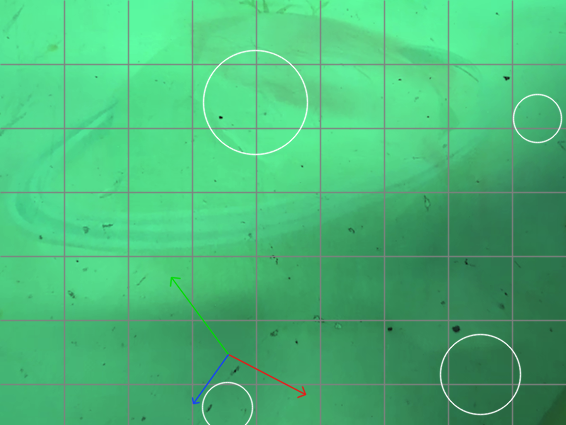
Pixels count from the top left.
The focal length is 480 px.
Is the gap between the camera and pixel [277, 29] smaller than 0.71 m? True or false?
true
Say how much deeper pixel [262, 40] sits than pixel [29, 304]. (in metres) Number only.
0.096
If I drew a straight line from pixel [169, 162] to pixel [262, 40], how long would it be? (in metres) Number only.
0.102
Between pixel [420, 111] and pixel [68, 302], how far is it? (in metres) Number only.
0.215
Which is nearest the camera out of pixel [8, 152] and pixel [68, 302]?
pixel [68, 302]
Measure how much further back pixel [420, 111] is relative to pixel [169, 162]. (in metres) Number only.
0.042
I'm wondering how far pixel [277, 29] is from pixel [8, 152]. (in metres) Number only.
0.165
